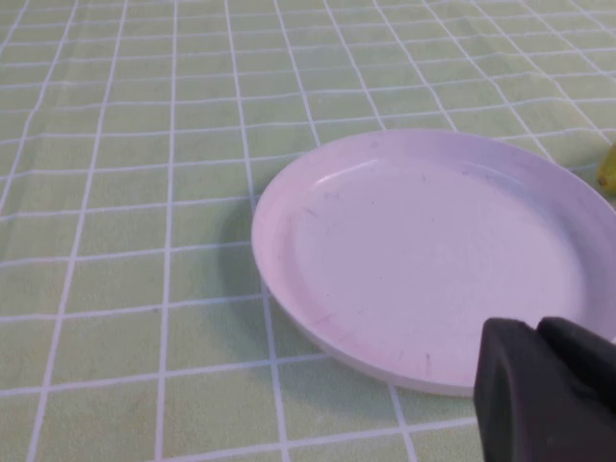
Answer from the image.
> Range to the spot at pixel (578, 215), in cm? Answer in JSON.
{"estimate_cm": 31.1}
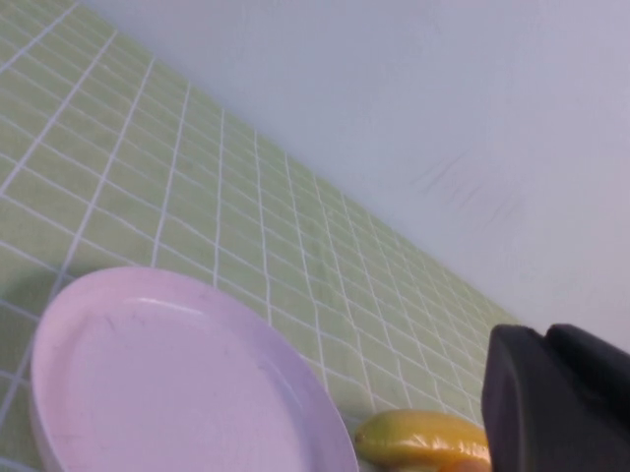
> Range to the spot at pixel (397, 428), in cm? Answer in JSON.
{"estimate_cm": 37.0}
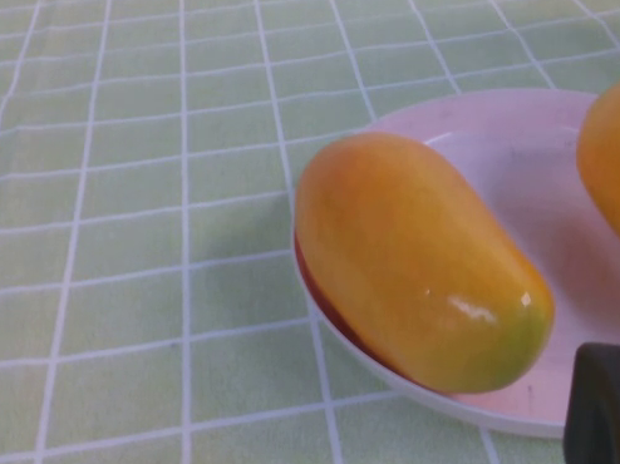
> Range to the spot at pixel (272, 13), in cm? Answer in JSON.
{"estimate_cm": 47.2}
